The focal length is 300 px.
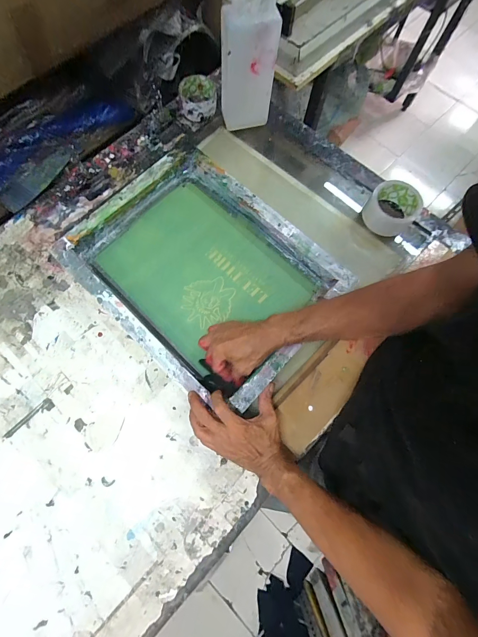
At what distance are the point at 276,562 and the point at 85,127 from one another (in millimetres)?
1559

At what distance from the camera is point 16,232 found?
22.36 inches

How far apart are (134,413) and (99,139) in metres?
0.785

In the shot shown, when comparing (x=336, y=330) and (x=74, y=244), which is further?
(x=74, y=244)

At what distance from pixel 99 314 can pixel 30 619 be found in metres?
0.453

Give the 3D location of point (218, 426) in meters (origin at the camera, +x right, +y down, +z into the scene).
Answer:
(-0.031, 0.159, 0.434)

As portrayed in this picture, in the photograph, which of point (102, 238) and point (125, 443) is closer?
point (125, 443)

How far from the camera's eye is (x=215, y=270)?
22.66 inches

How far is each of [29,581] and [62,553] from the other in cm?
5.3

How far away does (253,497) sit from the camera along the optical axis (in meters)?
0.468

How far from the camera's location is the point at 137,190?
1.869 feet

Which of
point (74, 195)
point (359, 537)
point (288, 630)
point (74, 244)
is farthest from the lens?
point (288, 630)

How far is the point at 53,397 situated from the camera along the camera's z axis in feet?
1.611

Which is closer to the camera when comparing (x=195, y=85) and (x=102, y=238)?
(x=102, y=238)

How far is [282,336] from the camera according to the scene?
439mm

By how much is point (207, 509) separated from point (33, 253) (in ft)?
1.828

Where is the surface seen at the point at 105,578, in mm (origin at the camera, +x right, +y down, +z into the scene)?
(-196, 381, 423)

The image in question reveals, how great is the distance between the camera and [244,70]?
1.840ft

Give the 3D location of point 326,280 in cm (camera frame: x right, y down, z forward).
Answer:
(16.3, -7.1, 57.2)

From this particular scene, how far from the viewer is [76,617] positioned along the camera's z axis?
40.8 cm

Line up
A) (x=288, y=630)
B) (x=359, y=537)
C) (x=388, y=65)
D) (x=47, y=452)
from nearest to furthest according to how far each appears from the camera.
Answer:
(x=359, y=537) < (x=47, y=452) < (x=288, y=630) < (x=388, y=65)

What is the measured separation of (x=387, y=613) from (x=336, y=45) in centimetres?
116.3

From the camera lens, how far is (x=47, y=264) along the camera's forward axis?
21.96 inches
